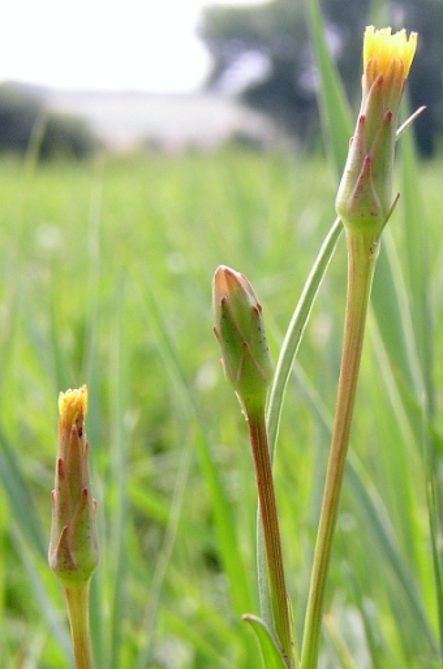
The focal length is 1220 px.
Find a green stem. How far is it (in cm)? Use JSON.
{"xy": [271, 530], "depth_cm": 16.3}
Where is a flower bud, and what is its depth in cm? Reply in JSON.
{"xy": [375, 133], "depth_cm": 16.4}
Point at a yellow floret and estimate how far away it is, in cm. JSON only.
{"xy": [388, 48], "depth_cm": 15.9}
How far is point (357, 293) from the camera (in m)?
0.162
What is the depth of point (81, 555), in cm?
17.4
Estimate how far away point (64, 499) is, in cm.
17.4
